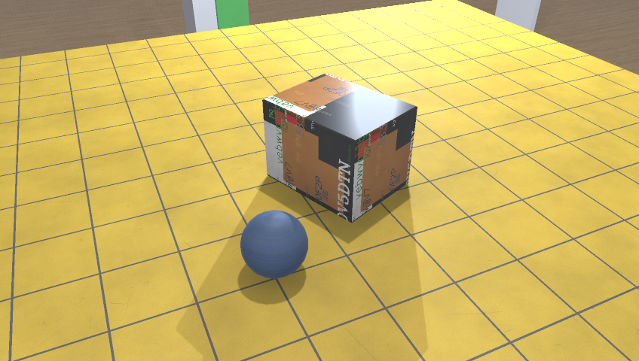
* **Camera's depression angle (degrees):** 34
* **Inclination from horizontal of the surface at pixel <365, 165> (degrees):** 90
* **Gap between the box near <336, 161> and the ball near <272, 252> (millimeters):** 48
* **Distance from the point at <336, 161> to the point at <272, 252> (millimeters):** 88
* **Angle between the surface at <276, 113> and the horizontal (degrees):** 90
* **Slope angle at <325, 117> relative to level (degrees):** 0
